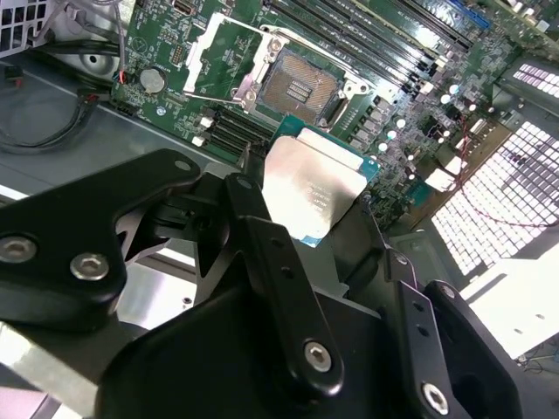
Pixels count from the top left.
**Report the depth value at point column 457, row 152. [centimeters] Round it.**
Point column 457, row 152 sits about 31 centimeters away.

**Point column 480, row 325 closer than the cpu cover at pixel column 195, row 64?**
yes

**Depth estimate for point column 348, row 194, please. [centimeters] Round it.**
Approximately 15 centimeters.

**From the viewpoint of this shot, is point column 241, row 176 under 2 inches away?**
no

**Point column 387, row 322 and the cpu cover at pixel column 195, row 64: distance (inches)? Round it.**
It comes to 8 inches.

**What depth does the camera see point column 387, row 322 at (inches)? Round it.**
Roughly 4 inches.

